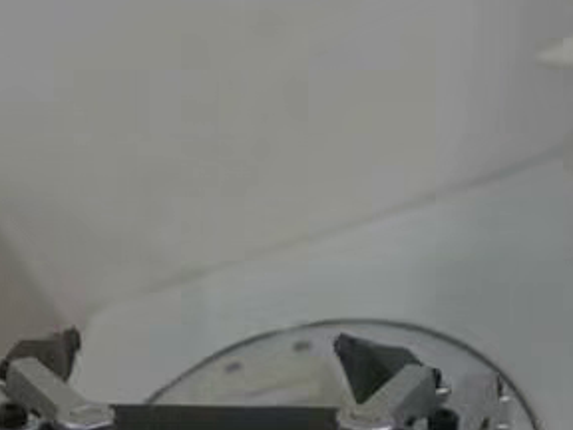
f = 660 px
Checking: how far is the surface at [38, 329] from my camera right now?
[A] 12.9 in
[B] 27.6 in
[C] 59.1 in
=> [B] 27.6 in
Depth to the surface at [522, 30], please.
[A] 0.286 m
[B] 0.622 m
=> [B] 0.622 m
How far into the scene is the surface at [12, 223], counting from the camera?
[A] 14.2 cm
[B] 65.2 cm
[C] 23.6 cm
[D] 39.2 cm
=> [B] 65.2 cm
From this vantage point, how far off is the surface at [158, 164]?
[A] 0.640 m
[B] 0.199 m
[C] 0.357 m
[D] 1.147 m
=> [A] 0.640 m
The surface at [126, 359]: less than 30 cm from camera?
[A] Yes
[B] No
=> [B] No
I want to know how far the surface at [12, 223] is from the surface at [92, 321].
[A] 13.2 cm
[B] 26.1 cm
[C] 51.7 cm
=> [A] 13.2 cm
